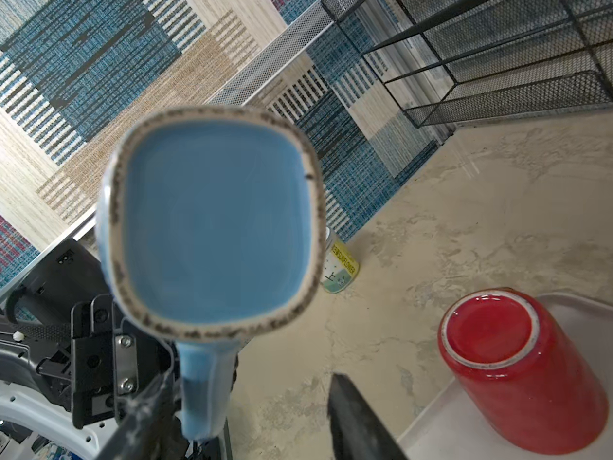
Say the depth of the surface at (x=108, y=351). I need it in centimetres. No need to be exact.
21 cm.
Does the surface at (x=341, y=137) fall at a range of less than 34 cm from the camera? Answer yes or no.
No.
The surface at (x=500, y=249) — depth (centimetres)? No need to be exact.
47 cm.
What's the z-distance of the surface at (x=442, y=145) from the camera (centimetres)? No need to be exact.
77 cm.
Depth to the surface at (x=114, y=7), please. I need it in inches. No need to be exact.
22 in.
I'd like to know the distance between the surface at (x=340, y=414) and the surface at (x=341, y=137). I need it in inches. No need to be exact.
29 in.
